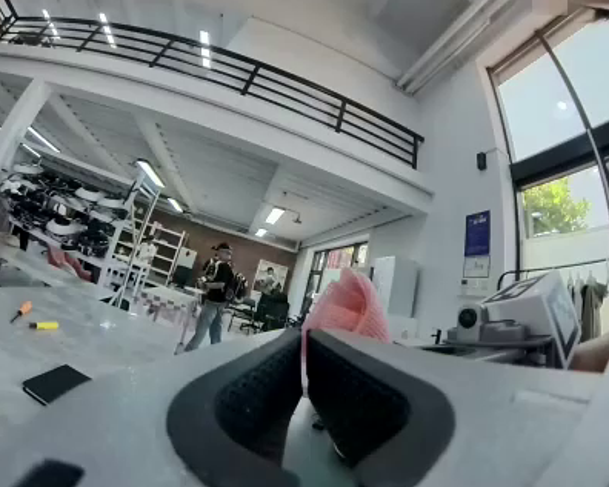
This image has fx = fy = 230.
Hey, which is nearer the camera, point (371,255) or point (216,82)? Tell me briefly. It looks like point (216,82) is nearer.
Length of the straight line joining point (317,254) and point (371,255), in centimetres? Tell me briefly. Roughly 167 centimeters in a straight line.
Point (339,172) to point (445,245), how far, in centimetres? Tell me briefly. About 156 centimeters.
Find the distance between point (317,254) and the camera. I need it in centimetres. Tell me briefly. It's 538 centimeters away.
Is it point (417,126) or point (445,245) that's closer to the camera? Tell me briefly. The closer one is point (445,245).
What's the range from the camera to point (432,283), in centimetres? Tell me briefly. I'd say 261 centimeters.
